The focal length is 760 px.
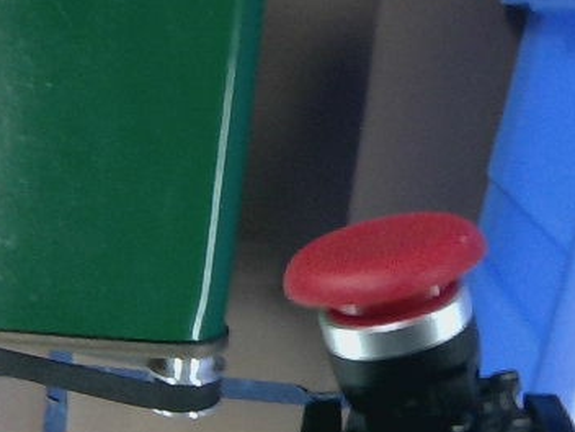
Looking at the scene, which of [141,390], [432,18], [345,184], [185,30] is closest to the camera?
[185,30]

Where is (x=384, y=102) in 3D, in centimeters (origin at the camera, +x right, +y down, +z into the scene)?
(4.1, -4.8, 31.8)

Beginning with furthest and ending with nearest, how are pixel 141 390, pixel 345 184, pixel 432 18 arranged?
pixel 345 184 > pixel 432 18 > pixel 141 390

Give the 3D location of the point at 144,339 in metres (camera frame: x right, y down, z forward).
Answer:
(-0.048, 0.042, 0.270)

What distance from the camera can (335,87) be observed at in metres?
0.316

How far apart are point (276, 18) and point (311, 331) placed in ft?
0.455

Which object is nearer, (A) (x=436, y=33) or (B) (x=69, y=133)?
(B) (x=69, y=133)

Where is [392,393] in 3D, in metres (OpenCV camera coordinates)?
(0.020, 0.033, 0.143)

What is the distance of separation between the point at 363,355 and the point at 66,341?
15.5 cm

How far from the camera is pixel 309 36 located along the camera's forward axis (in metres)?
0.310

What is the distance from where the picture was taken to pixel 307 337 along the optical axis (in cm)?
34.8

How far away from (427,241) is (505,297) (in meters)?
0.131

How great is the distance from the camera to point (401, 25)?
1.013 feet

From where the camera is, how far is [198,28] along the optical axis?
0.242 meters

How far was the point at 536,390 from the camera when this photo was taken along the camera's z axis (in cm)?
20.5

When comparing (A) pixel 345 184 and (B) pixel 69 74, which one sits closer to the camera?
(B) pixel 69 74

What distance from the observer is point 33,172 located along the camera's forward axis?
25.5 cm

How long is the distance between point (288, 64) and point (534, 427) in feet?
0.670

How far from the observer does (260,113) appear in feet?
1.047

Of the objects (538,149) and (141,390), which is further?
(141,390)

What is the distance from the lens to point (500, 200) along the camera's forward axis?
291mm

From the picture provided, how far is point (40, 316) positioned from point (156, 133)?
0.240ft
